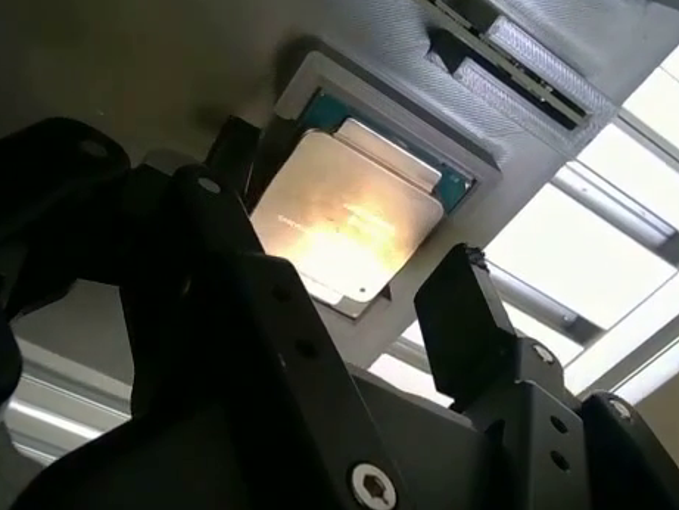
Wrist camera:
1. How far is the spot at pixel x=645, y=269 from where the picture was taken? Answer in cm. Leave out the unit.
18.7
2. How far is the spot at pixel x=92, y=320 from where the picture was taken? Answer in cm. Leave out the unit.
18.3
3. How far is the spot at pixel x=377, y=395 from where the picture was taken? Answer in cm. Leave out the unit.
8.8
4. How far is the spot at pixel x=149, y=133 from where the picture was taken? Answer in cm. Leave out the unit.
14.8
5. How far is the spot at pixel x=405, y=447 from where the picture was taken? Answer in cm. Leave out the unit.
8.2
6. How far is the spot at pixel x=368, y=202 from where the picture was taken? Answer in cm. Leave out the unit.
14.5
